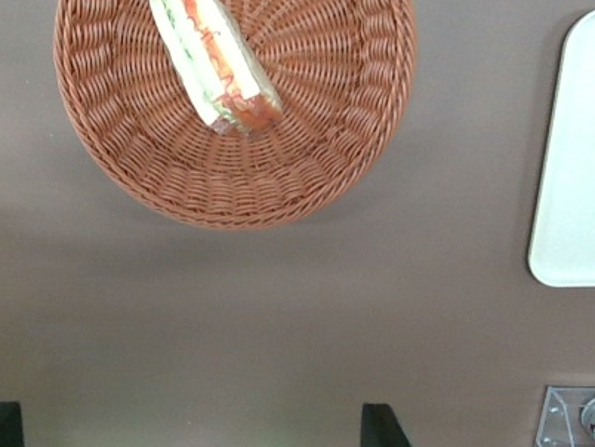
Input: What move in the plane normal to the approach direction makes the tool tip face the basket @ (326, 163) head-on (centimeters)?
Output: 9.2 cm right, then 5.1 cm up.
Input: how far are the fingertips from the sandwich @ (213, 51) (centimeters)?
Output: 31.4 cm.
Input: fingertips to the basket @ (326, 163), forward component along the gripper's pointing direction only (centimeters)?
Output: 36.4 cm.
